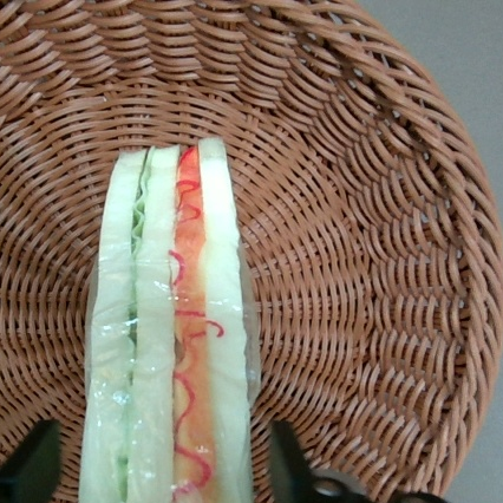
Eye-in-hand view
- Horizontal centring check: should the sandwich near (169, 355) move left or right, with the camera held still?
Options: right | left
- right
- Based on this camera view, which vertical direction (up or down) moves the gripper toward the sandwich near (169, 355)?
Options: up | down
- up
